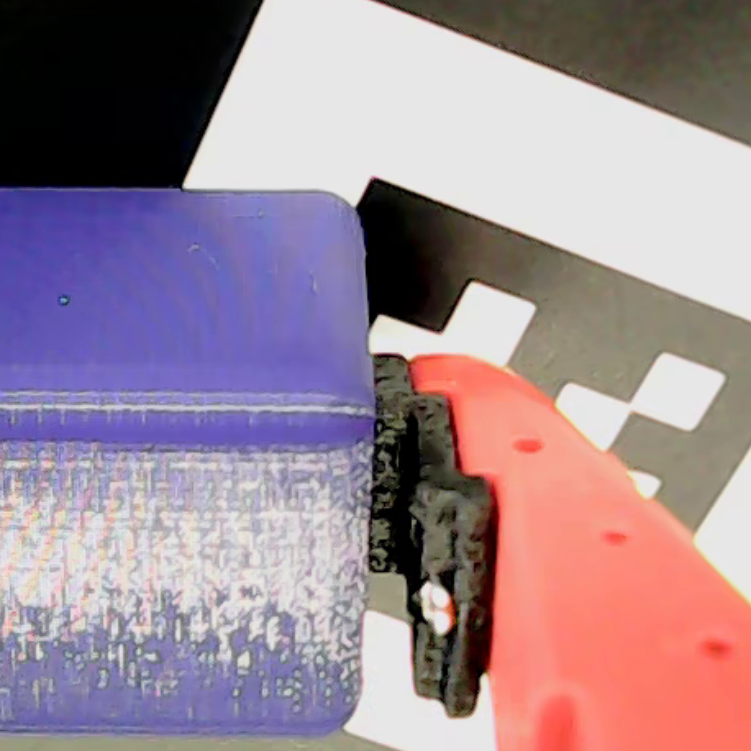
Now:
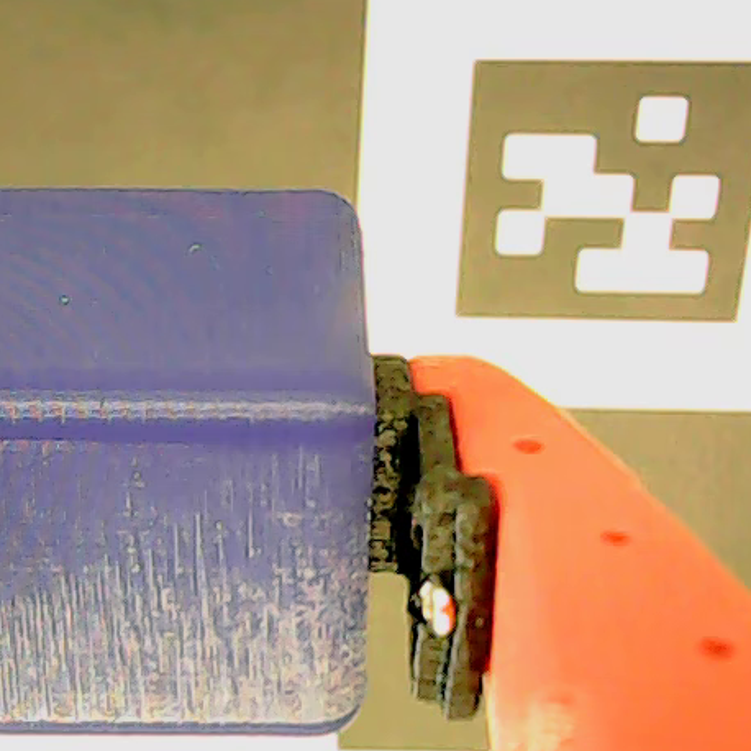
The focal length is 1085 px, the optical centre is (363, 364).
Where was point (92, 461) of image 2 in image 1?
moved
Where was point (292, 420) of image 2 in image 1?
moved
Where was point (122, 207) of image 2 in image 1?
moved
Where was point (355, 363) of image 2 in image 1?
moved
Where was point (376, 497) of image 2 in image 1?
moved
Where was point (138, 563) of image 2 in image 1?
moved
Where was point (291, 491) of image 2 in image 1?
moved
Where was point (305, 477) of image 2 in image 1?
moved
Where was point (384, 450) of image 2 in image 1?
moved
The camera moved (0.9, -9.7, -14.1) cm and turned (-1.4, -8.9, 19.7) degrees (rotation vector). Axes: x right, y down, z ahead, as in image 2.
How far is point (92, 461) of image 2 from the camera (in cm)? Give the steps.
In image 1: it moved, so can't triangulate
Estimated depth ≈ 10.6 cm
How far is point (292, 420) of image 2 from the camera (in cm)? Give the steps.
In image 1: it moved, so can't triangulate
Estimated depth ≈ 10.7 cm
